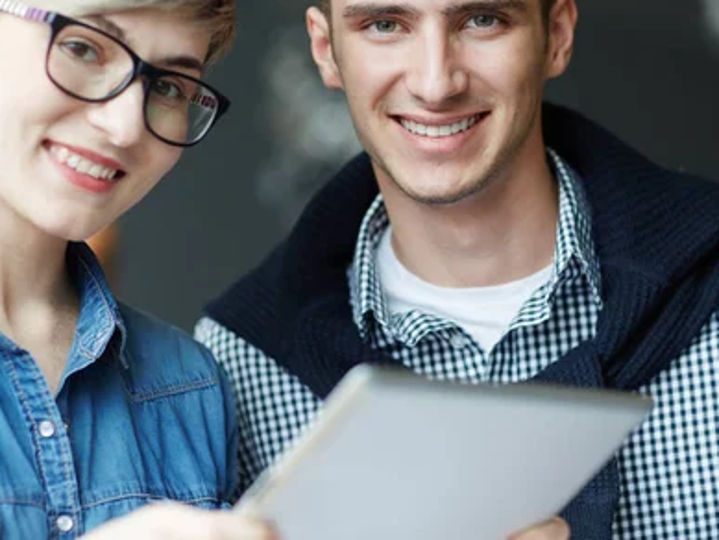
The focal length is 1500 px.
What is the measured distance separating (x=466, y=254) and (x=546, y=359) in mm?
200

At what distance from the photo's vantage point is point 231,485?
6.16 feet

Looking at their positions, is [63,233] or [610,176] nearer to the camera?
[63,233]

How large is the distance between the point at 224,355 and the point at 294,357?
136 mm

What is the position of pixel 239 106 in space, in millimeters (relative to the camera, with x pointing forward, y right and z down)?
(4551, -363, -494)

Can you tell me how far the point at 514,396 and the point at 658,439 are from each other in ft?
3.05

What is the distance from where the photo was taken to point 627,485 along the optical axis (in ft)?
6.85

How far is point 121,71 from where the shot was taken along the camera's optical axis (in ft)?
5.00

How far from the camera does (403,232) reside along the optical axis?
7.43 ft

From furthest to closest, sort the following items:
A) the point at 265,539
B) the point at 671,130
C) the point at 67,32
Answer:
the point at 671,130 → the point at 67,32 → the point at 265,539

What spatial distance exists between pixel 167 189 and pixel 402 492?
3310 mm

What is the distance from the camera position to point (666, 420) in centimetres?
208

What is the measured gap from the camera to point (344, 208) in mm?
2365

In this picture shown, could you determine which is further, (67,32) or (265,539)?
(67,32)

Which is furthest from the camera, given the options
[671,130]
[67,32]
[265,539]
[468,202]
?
[671,130]

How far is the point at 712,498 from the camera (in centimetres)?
205

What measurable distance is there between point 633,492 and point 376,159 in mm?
598

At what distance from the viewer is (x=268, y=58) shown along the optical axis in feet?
15.0

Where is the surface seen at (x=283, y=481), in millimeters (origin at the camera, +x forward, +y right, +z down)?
(1161, -58, 163)

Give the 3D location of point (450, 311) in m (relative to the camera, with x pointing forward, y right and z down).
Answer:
(2.21, 0.13, 0.06)

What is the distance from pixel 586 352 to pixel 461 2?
508 mm

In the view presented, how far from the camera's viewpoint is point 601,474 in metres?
2.01

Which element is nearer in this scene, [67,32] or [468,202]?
[67,32]
